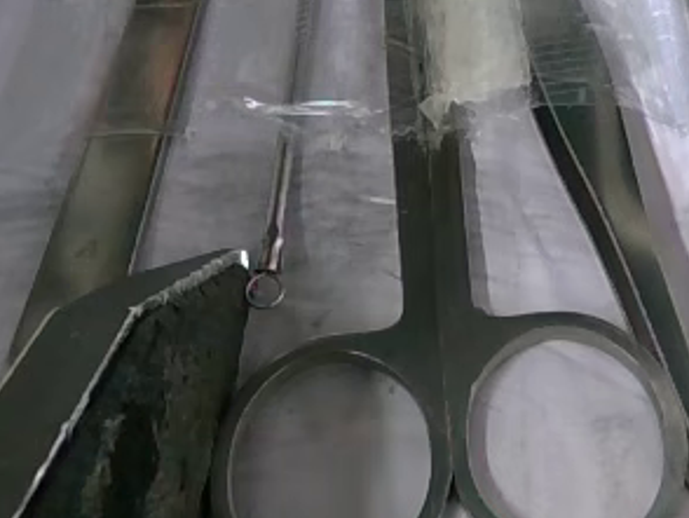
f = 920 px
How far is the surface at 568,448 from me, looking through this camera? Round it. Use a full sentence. The estimated depth of the surface at 568,448 from the camera is 4in.
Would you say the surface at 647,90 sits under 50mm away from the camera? no
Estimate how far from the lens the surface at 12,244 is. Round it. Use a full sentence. In this image, the depth of the surface at 12,244 is roughly 4in.
